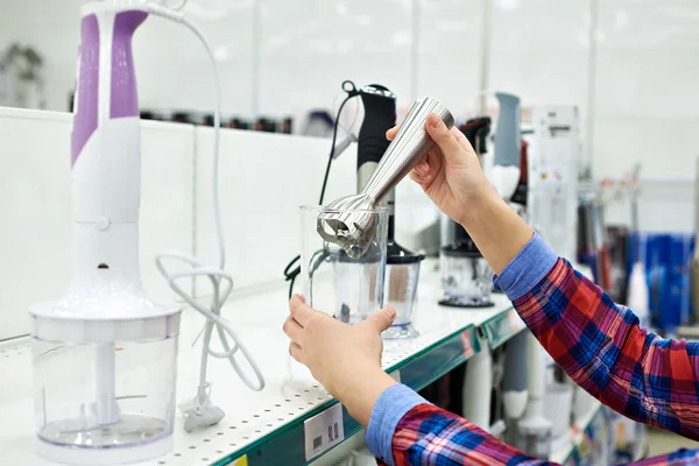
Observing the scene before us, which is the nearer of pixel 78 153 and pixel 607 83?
pixel 78 153

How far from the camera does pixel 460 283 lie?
143cm

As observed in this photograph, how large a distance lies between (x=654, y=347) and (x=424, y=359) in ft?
0.98

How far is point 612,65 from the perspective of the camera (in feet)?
11.3

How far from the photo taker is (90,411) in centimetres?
60

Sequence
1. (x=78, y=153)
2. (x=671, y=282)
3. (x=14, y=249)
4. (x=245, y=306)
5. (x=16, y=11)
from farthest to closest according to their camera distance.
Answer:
1. (x=16, y=11)
2. (x=671, y=282)
3. (x=245, y=306)
4. (x=14, y=249)
5. (x=78, y=153)

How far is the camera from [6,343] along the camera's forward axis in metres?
0.97

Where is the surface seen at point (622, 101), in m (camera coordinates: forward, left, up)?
(3.43, -1.31, 0.63)

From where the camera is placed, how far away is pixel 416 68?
12.3ft

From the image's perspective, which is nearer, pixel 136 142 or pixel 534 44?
pixel 136 142

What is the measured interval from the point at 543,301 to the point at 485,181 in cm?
16

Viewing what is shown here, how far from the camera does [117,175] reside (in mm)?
590

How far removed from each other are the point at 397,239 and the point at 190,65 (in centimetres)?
245

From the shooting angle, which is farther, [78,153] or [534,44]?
[534,44]

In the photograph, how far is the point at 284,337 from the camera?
1066 millimetres

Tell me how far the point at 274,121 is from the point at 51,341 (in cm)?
206

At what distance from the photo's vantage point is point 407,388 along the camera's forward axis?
2.19ft

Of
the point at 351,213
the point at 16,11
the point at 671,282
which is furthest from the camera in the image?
the point at 16,11

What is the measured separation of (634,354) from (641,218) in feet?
9.13

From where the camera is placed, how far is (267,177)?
4.86ft

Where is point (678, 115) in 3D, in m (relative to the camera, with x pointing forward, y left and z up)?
(3.34, -1.54, 0.55)

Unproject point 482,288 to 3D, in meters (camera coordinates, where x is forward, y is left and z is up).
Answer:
(1.44, -0.27, -0.11)

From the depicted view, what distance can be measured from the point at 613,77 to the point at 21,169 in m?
3.06
